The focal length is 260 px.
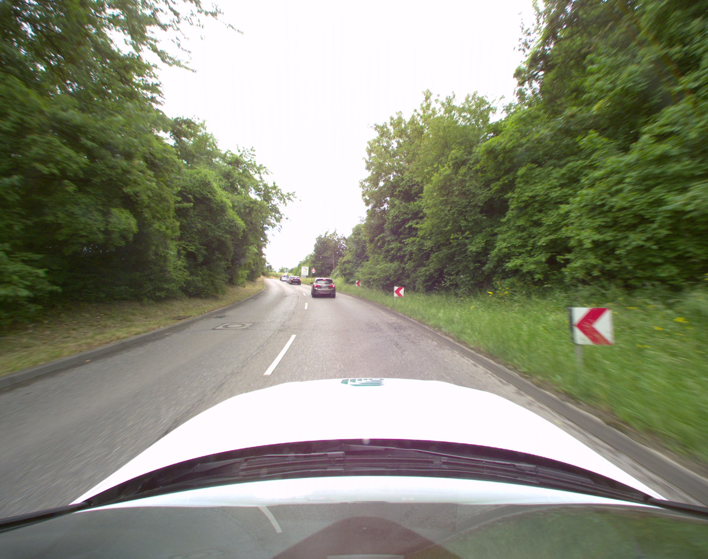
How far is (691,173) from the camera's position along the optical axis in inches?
178

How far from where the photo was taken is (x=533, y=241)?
746cm

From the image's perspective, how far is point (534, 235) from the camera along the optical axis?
7509mm

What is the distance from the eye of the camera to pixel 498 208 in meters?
10.5

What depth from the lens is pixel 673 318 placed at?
4.15 metres

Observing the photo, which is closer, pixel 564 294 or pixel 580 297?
pixel 580 297

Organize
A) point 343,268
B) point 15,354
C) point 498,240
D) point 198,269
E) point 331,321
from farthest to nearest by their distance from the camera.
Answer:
point 343,268, point 198,269, point 331,321, point 498,240, point 15,354

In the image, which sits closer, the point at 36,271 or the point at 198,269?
the point at 36,271

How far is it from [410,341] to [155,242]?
344 inches

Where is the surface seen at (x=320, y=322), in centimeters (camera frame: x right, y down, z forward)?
(-133, 153, 927)

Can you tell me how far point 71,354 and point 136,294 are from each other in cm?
591

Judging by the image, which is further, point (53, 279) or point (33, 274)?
point (53, 279)

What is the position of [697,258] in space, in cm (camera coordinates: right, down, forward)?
(599, -34, 469)

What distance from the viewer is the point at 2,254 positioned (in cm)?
470

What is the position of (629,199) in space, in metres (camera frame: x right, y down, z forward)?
(4.98, -1.43, 4.88)

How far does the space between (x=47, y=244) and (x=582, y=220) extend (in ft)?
42.2

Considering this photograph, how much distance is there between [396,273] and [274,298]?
8.75m

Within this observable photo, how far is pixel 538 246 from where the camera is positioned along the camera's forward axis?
7477 millimetres

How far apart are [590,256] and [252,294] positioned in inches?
744

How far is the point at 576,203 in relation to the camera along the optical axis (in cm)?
593

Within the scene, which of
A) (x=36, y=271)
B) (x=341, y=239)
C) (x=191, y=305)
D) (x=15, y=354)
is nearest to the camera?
(x=15, y=354)

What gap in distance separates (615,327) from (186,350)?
807cm

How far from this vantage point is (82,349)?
5292 mm
